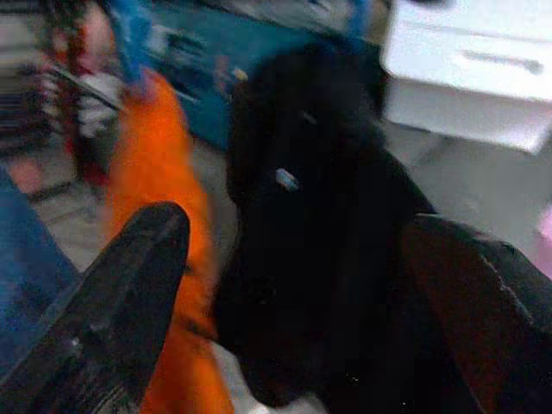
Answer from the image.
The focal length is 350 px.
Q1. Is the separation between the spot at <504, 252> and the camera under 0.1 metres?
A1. Yes

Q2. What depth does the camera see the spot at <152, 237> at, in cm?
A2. 7.5

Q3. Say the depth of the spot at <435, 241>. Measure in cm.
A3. 9.0

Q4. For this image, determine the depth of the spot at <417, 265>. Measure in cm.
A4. 9.9

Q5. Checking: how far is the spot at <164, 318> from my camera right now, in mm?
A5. 81

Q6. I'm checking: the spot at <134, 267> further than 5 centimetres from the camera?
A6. Yes

